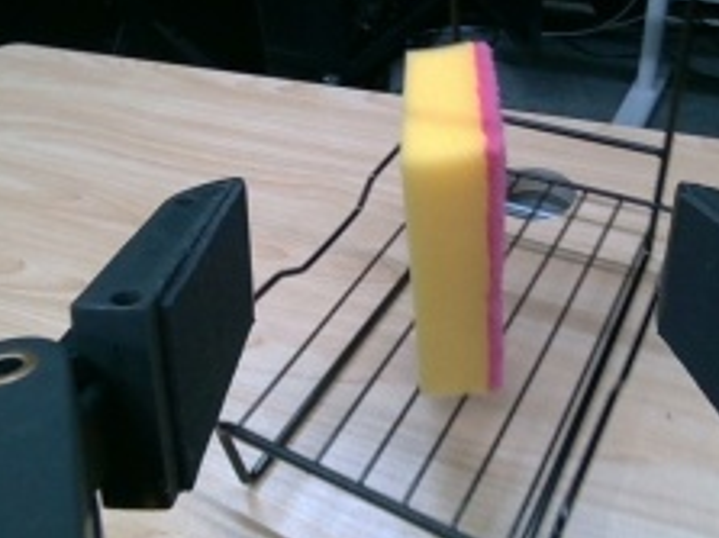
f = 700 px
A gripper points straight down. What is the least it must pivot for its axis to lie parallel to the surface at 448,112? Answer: 86 deg
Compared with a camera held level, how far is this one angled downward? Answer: 43 deg
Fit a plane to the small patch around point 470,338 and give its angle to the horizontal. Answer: 90 deg
